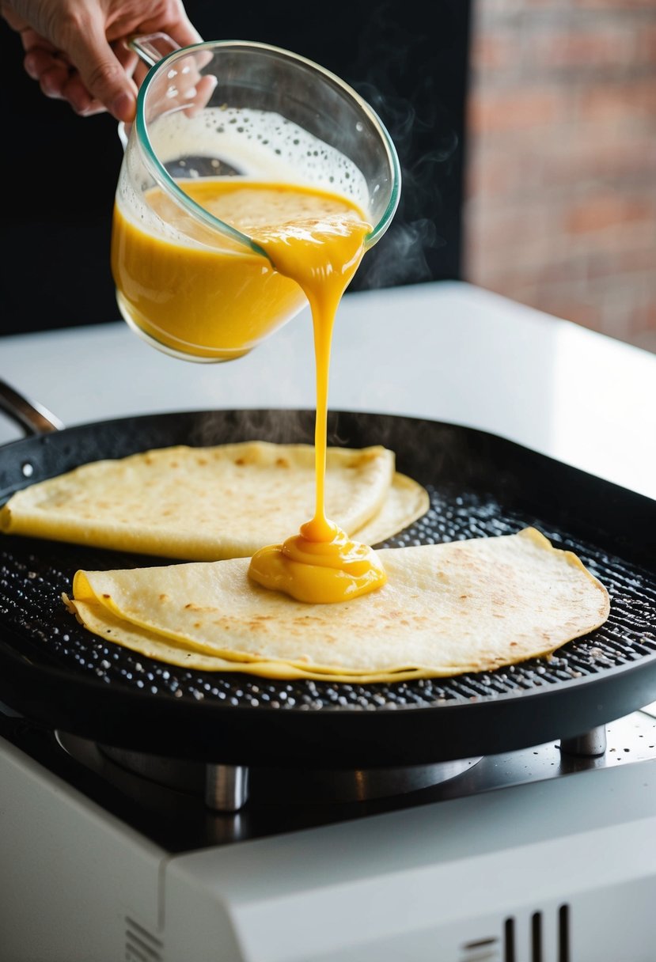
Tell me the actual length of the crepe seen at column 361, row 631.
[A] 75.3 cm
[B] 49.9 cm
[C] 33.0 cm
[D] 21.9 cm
D
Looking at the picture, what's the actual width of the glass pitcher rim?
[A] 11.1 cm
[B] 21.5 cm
A
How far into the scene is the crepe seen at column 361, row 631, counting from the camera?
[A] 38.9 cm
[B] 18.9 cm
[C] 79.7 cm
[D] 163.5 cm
C
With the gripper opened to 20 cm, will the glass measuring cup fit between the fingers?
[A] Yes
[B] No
A
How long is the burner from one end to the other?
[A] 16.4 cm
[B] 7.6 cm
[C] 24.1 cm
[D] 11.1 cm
A
